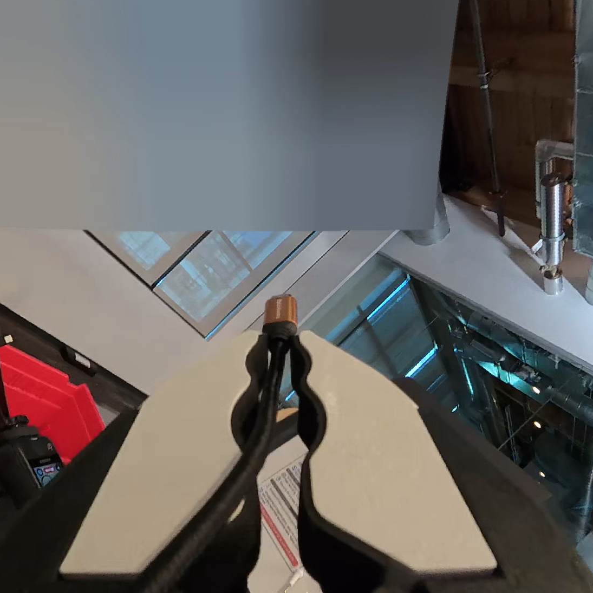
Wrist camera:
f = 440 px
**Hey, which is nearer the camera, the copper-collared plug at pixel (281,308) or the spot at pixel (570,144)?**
copper-collared plug at pixel (281,308)

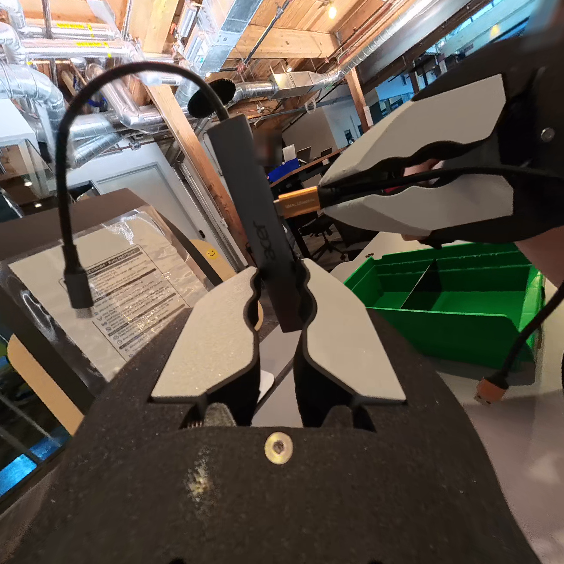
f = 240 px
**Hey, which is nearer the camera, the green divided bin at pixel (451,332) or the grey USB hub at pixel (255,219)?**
grey USB hub

